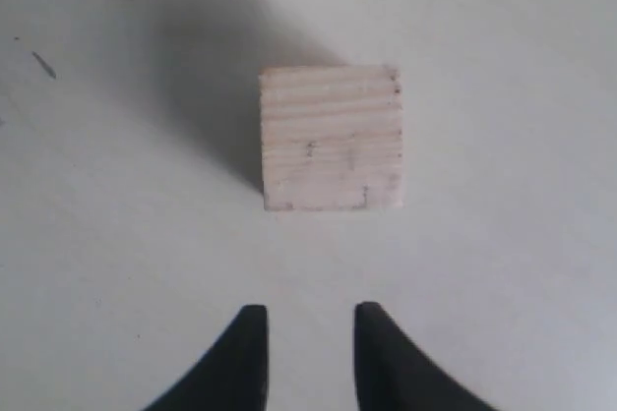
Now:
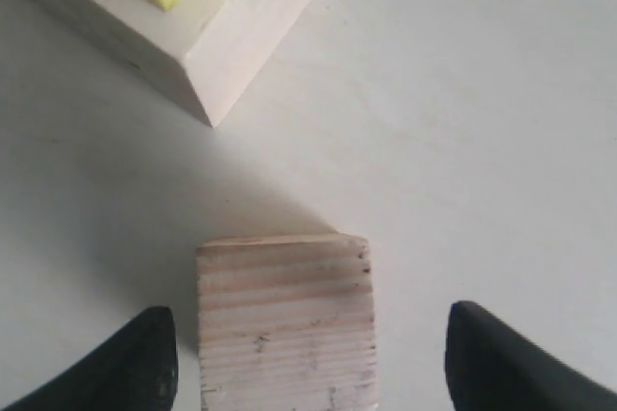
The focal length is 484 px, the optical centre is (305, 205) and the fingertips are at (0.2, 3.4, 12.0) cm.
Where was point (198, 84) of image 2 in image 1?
out of view
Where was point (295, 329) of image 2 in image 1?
[338, 138]
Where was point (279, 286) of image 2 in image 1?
[326, 103]
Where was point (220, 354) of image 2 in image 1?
[279, 156]
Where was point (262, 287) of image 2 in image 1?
[311, 103]
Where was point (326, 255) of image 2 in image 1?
[364, 77]
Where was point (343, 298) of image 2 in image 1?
[378, 114]
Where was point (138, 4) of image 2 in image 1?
out of view
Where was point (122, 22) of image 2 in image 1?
out of view
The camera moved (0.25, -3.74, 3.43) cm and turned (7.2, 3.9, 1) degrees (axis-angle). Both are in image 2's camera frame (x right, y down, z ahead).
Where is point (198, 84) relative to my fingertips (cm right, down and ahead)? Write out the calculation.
In image 1: out of view, so can't triangulate
Depth ≈ 13.3 cm
Right of the camera = (x - centre x) · depth / focal length = (198 - 305) · 13.3 / 484 = -2.9 cm
Down from the camera = (y - centre y) · depth / focal length = (84 - 205) · 13.3 / 484 = -3.3 cm
From the fingertips = (right, down, depth) - fingertips = (-2.9, -3.3, 13.3) - (0.2, 3.4, 12.0) = (-3.1, -6.7, 1.3) cm
Would closing now pinch that exact spot? no
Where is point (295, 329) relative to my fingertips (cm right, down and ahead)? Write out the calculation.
In image 1: (338, 138)
Lens distortion: small
Corrected for the turn = (338, 138) rotated by (-7.2, -3.9, -1) degrees = (304, 199)
Shift in y = 199 - 329 = -130 px
Pixels from centre = 199 - 205 = -6 px
Depth = (focal length · move down - pixels from centre · move ahead) / shift = (484 · (-3.74) - (-6) · 3.43) / (-130) = (-1810.16 - (-20.58)) / (-130) = -1789.58 / (-130) = 13.8 cm
Right of the camera = (x - centre x) · depth / focal length = (295 - 305) · 13.8 / 484 = -0.3 cm
Down from the camera = (y - centre y) · depth / focal length = (329 - 205) · 13.8 / 484 = 3.5 cm
From the fingertips = (right, down, depth) - fingertips = (-0.3, 3.5, 13.8) - (0.2, 3.4, 12.0) = (-0.5, 0.1, 1.8) cm
Would closing now pinch that exact spot? no
